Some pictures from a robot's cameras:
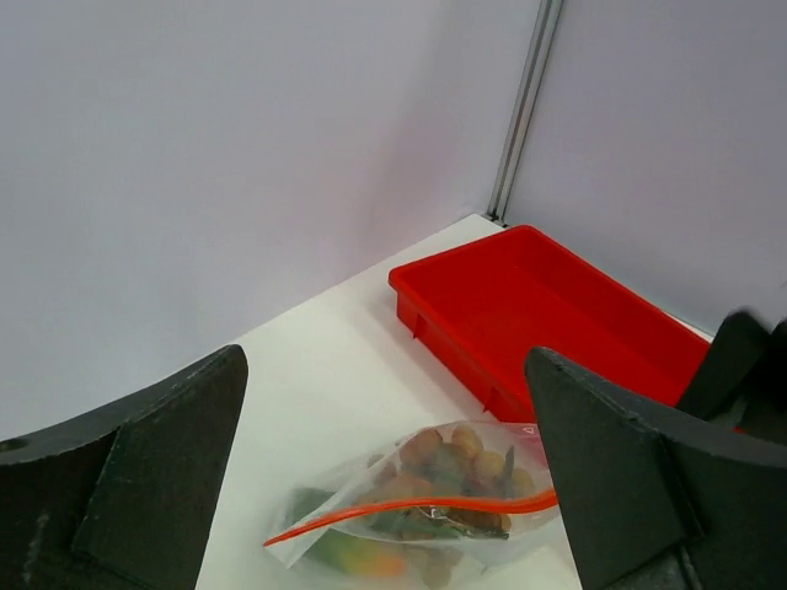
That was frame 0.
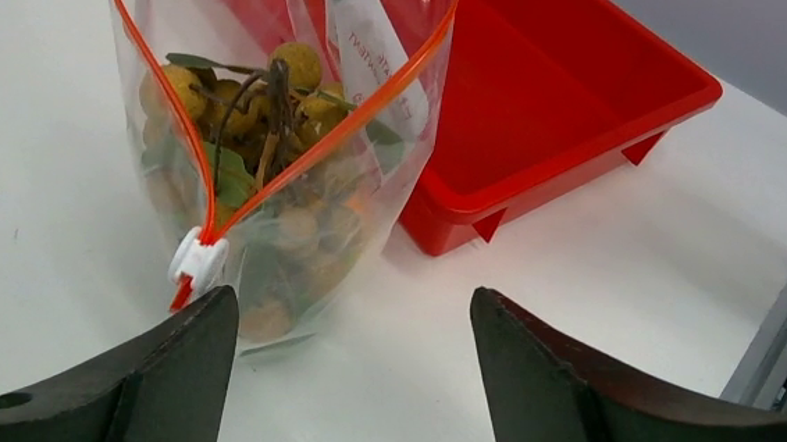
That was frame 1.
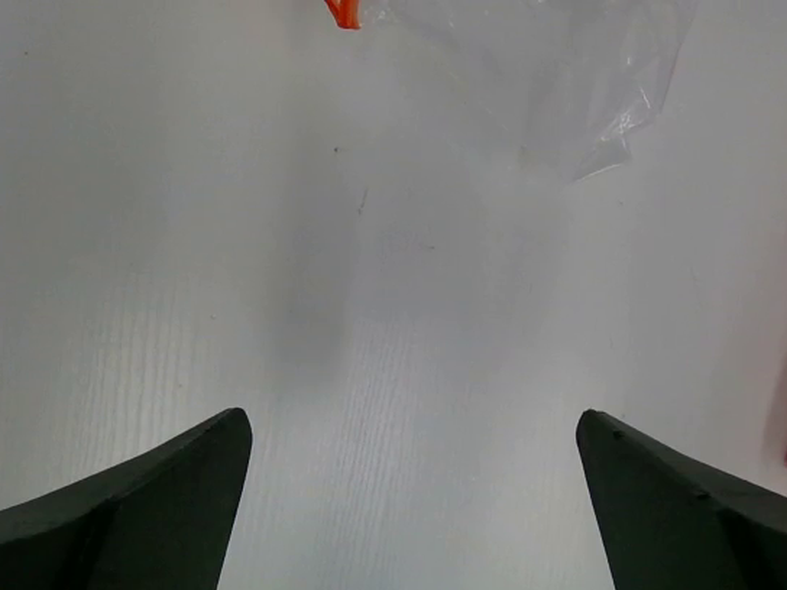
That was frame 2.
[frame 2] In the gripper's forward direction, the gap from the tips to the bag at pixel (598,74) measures 28.2 cm.
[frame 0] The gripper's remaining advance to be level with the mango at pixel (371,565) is 1.6 cm.
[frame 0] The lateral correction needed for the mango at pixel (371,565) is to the left.
